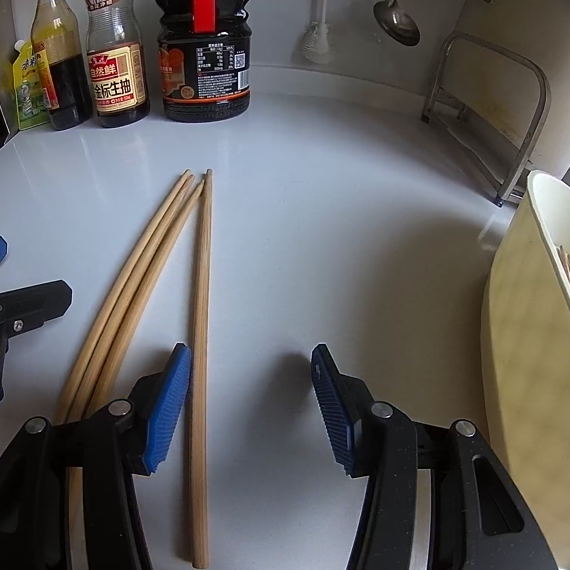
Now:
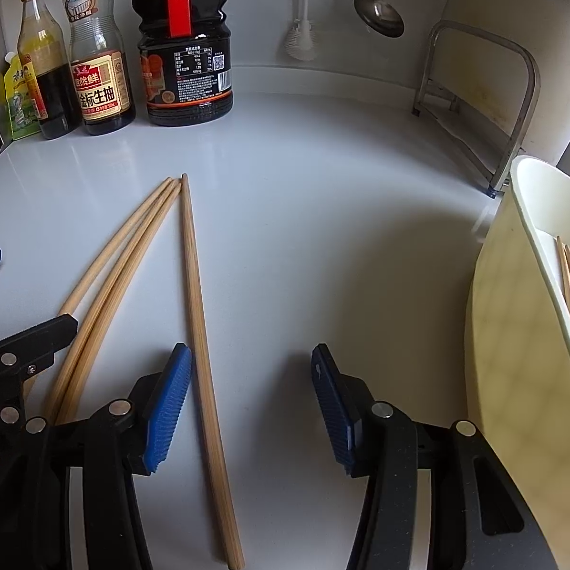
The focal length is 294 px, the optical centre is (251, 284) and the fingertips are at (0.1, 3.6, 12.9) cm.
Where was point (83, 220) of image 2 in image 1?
[97, 213]
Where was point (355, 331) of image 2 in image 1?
[375, 333]
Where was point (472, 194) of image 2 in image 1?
[480, 202]
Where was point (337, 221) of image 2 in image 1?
[355, 224]
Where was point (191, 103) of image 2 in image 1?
[210, 100]
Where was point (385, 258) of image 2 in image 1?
[400, 261]
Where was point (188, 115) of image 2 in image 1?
[206, 111]
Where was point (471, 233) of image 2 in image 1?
[477, 240]
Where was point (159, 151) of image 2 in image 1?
[174, 146]
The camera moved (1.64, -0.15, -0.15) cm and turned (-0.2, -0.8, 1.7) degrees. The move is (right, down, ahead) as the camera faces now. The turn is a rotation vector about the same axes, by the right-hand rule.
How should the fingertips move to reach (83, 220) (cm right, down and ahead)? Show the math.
Same point in image 1: (97, 213)
Lens distortion: too large to triangulate
Depth ≈ 18.9 cm
Right of the camera ≈ -12.5 cm
Down from the camera ≈ -4.8 cm
From the fingertips = (right, down, depth) - fingertips = (-12.5, -4.8, 18.9) - (0.1, 3.6, 12.9) = (-12.6, -8.4, 6.0) cm
Would the fingertips close on that exact spot? no
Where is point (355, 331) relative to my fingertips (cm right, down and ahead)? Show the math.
Same point in image 1: (375, 333)
Lens distortion: too large to triangulate
Depth ≈ 13.6 cm
Right of the camera ≈ 5.1 cm
Down from the camera ≈ 2.3 cm
From the fingertips = (right, down, depth) - fingertips = (5.1, 2.3, 13.6) - (0.1, 3.6, 12.9) = (5.0, -1.3, 0.7) cm
Would the fingertips close on that exact spot? maybe
